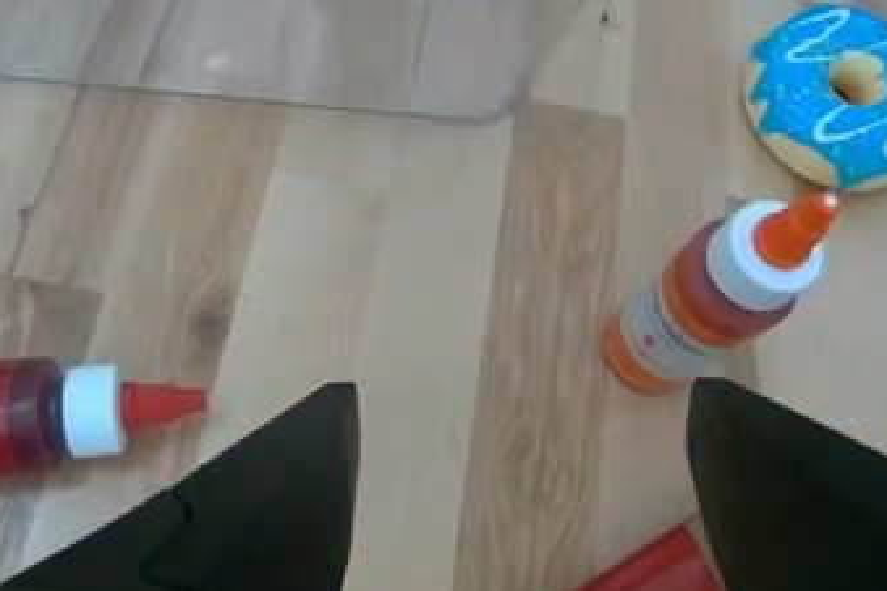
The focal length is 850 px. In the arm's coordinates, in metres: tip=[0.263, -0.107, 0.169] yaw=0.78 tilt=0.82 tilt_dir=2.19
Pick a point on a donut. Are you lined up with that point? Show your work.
Donut: pixel (846, 95)
Spot straight below the gripper: (401, 578)
Gap right in the image ≈ 0.181 m
Gap up in the image ≈ 0.192 m
Image right, in the arm's axes = (cos(yaw), sin(yaw)) = (cos(0.78), sin(0.78)) = (0.711, 0.703)
Image up, in the arm's axes = (-sin(yaw), cos(yaw)) = (-0.703, 0.711)
Move = gap right × image right + gap up × image up = 0.181 × (0.711, 0.703) + 0.192 × (-0.703, 0.711) = (-0.006, 0.264) m
New position = tip + move = (0.263, -0.107) + (-0.006, 0.264) = (0.257, 0.157) m
Distance to move = √((-0.006)² + 0.264²) = 0.264 m
Lined up (within 0.02 m)? 0.264 ≥ 0.02, so no
